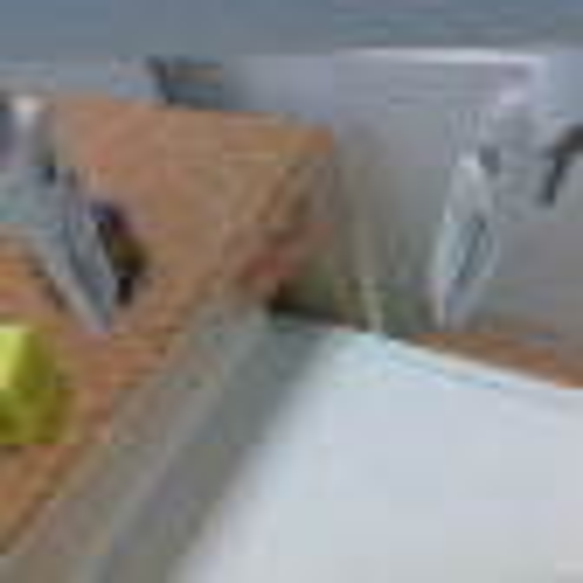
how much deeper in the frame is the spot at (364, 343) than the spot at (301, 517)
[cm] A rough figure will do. about 8 cm
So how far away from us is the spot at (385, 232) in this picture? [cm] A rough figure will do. about 55 cm
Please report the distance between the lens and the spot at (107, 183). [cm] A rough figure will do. about 42 cm
